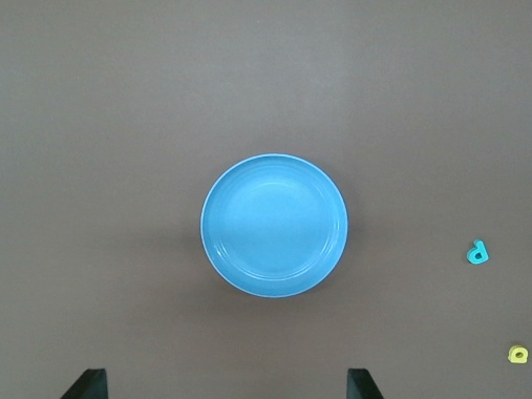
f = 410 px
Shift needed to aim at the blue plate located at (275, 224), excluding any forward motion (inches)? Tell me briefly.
1.5 inches right and 1.1 inches up, then it's aligned.

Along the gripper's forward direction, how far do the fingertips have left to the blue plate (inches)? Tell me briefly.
15.7 inches.

